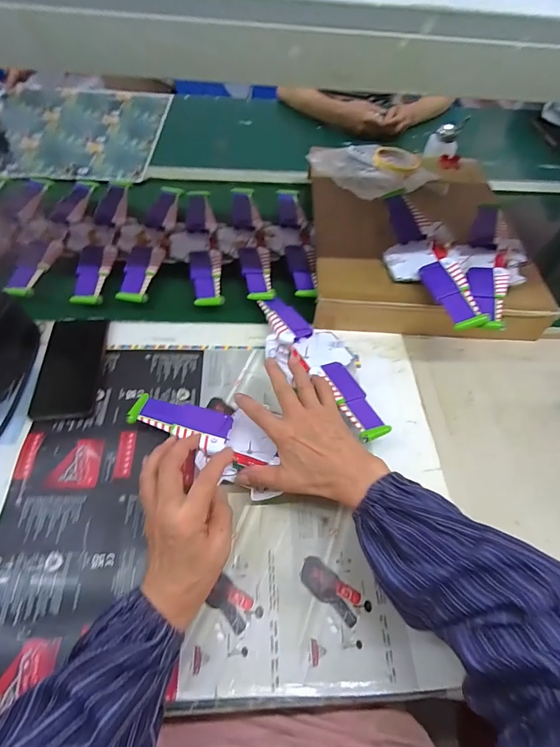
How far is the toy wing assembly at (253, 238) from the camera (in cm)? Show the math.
Edges: (242, 189), (260, 301)
True span across the line of sight ≈ 19.6 cm
Apparent span = √((260 − 242)² + (301 − 189)²) = 113 px
Focal length ≈ 380 px
Distance from the camera = focal length × true span / apparent span = 380 × 19.6 / 113 = 65.9 cm
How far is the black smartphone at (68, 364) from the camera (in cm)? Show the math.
Edges: (85, 320), (58, 420)
True span across the line of sight ≈ 13.7 cm
Apparent span = √((85 − 58)² + (420 − 320)²) = 104 px
Distance from the camera = focal length × true span / apparent span = 380 × 13.7 / 104 = 50.1 cm
